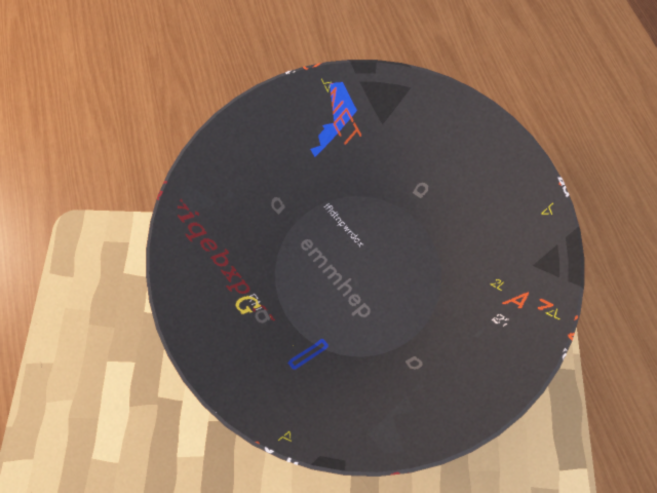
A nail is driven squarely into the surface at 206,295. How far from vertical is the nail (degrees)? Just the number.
48

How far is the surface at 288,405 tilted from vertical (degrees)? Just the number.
42

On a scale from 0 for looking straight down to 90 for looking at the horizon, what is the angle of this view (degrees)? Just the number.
19

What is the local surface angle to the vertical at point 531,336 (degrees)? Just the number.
40

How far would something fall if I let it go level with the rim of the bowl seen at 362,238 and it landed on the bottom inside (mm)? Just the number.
56

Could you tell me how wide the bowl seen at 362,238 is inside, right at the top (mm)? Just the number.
195

